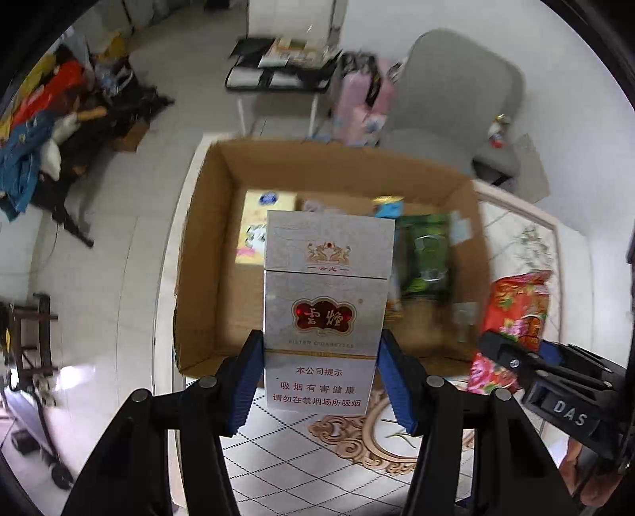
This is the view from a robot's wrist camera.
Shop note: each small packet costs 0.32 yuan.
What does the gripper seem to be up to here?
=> It seems to be moving a cigarette pack into or out of a cardboard box.
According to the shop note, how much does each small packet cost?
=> 0.32 yuan
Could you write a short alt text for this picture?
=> A black gripper holds a pale cigarette pack above an open cardboard box on a patterned table.
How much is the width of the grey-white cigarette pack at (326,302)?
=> It measures about 4.9 cm.
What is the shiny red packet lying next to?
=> The open cardboard box
